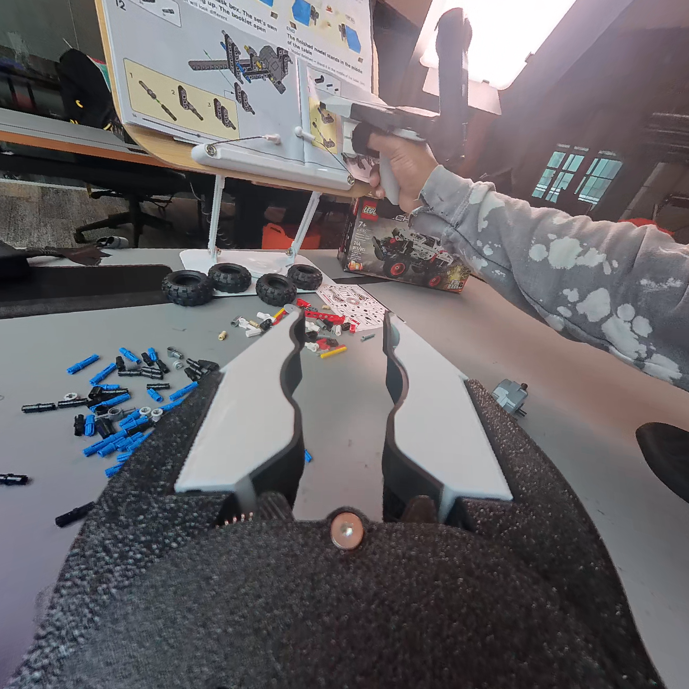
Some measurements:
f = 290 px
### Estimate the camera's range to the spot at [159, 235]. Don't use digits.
Two hundred twenty-three centimetres

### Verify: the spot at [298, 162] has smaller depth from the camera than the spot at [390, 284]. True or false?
True

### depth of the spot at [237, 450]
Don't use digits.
Seven centimetres

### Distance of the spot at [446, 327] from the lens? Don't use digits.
Forty-eight centimetres

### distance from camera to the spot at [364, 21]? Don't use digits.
Forty-one centimetres

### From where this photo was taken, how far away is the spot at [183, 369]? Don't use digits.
Twenty-seven centimetres

